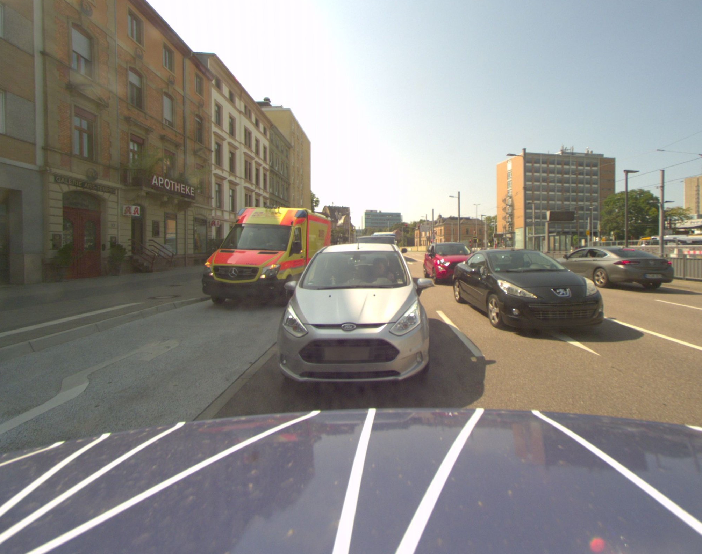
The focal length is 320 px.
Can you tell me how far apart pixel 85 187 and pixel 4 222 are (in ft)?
10.3

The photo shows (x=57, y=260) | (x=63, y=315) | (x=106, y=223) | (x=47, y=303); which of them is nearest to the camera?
(x=63, y=315)

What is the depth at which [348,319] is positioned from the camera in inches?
134

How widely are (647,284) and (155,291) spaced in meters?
15.8

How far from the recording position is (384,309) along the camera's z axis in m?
3.47

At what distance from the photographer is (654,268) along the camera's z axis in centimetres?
837

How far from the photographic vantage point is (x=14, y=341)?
5.44 m

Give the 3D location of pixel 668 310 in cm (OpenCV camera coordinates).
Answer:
(773, 82, 726)

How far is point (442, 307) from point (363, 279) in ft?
10.7

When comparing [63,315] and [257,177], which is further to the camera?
[257,177]

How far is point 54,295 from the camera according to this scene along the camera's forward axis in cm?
1114

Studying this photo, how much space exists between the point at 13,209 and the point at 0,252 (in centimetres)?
166

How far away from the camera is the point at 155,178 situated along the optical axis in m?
18.0

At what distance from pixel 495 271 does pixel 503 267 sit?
34.5 inches

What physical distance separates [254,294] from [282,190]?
39.8 meters

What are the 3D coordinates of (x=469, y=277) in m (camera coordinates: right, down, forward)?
(2.67, -0.01, 6.94)

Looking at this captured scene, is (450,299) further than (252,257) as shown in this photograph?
Yes

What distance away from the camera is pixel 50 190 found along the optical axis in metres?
13.5

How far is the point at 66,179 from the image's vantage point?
45.9ft

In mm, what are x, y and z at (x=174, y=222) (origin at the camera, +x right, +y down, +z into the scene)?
(-11526, -3663, 21745)

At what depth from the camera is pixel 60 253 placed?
540 inches

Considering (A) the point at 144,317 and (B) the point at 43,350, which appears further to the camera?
(A) the point at 144,317

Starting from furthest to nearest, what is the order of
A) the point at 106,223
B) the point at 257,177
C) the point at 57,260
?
the point at 257,177 → the point at 106,223 → the point at 57,260
